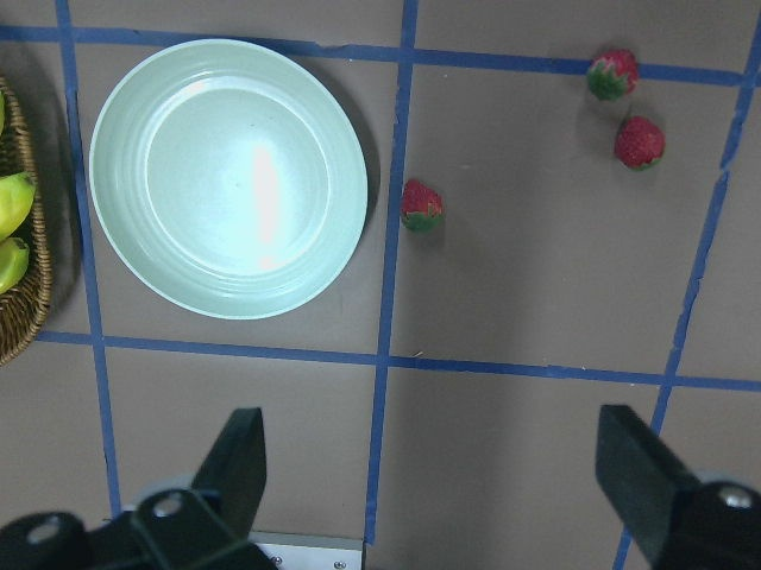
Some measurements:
### Locate the plate @ (228, 177) first; is the strawberry @ (611, 76) on its left or right side in the image?
right

### Based on this camera view, which vertical direction (up or down) moves the gripper away from the strawberry @ (611, 76)?
down

